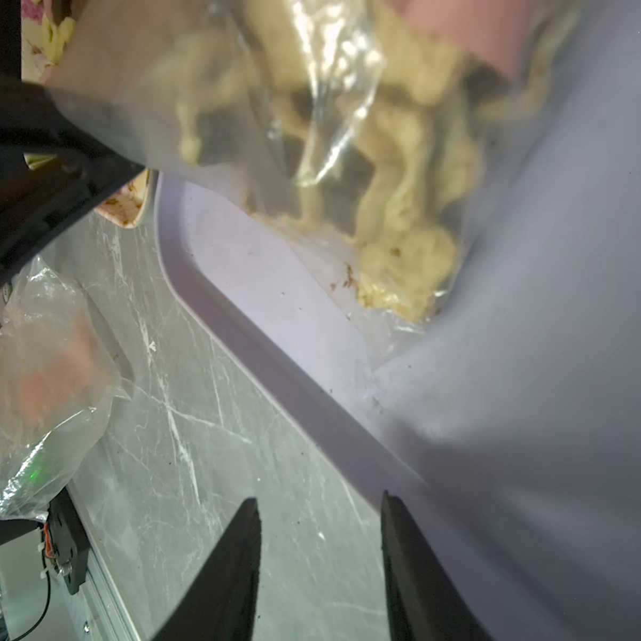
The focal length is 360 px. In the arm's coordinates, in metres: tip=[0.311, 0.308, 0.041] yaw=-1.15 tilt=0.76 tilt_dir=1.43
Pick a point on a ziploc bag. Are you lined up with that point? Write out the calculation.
Ziploc bag: pixel (359, 123)
Spot straight below the gripper: (356, 491)
Offset right in the picture ≈ 0.015 m
Offset up in the picture ≈ 0.087 m
Picture right, in the arm's axes = (cos(yaw), sin(yaw)) = (cos(-1.15), sin(-1.15)) = (0.408, -0.913)
Picture up, in the arm's axes = (-sin(yaw), cos(yaw)) = (0.913, 0.408)
Move = offset right · picture right + offset up · picture up = 0.015 · (0.408, -0.913) + 0.087 · (0.913, 0.408) = (0.086, 0.022) m
New position = tip + move = (0.311, 0.308) + (0.086, 0.022) = (0.397, 0.330) m
Distance to move = √(0.086² + 0.022²) = 0.089 m
Lined up (within 0.02 m)? 0.089 ≥ 0.02, so no
